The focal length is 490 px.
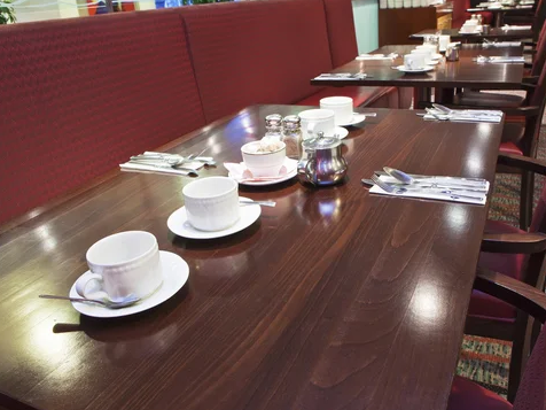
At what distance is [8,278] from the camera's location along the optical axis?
0.80m

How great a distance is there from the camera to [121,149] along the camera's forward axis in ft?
6.44

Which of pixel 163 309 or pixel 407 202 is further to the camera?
pixel 407 202

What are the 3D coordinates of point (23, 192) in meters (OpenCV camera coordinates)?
(-0.78, -0.04, 1.58)

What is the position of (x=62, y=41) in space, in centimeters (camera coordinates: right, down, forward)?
(-72, -56, 172)

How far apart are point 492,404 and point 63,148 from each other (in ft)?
4.95

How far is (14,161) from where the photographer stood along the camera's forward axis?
1546 mm

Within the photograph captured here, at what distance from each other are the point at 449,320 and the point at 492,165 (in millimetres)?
595

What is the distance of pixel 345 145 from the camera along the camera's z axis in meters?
1.30

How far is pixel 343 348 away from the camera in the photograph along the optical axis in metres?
0.57

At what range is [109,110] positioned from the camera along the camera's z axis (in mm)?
1903

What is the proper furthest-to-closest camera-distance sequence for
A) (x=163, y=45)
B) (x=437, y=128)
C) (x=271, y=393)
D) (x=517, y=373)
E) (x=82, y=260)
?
(x=163, y=45) → (x=437, y=128) → (x=517, y=373) → (x=82, y=260) → (x=271, y=393)

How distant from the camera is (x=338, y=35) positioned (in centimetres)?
417

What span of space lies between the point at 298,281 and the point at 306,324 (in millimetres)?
96

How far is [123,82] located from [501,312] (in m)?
1.60

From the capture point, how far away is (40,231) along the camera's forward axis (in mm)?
952

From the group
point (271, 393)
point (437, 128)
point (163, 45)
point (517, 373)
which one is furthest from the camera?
point (163, 45)

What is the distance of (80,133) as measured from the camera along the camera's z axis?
1777 millimetres

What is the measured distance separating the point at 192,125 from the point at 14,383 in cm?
188

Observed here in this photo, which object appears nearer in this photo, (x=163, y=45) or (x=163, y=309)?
(x=163, y=309)

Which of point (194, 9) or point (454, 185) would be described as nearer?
point (454, 185)

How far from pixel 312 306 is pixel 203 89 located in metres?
1.99

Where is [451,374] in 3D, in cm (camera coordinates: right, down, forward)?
(19, 18, 51)
